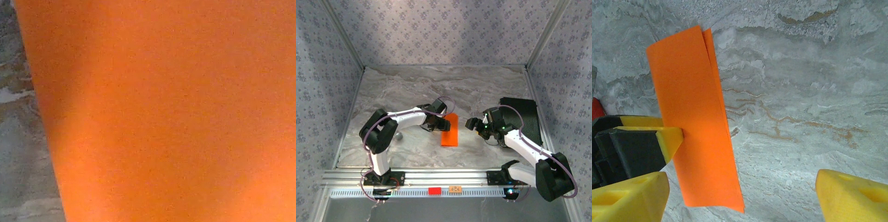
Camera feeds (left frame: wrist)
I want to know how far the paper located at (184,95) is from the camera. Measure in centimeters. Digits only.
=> 9.5
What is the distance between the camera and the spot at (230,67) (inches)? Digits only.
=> 3.9
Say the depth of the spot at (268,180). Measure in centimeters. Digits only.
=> 11.4
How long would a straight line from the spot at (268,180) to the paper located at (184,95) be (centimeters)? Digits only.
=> 4.2
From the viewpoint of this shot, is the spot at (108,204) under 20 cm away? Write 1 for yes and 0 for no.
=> 1
